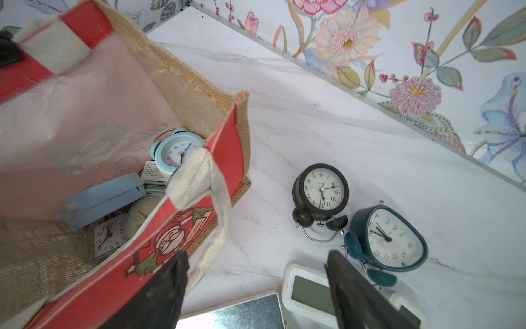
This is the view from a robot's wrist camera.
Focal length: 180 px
Relative to my gripper, is the black round twin-bell alarm clock at (320, 187) on the left or the right? Return JSON.
=> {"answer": "right"}
Relative to my gripper, is the white handle on the left or the right? Return JSON.
=> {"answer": "left"}
Relative to my gripper, is the blue-rimmed alarm clock at (170, 151) on the left or the right? Return JSON.
=> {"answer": "left"}
How far above or below the gripper's pointing line does the white handle sit in the in-hand camera in cm? Round it. Return JSON. Count up as positive.
=> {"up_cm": 3}
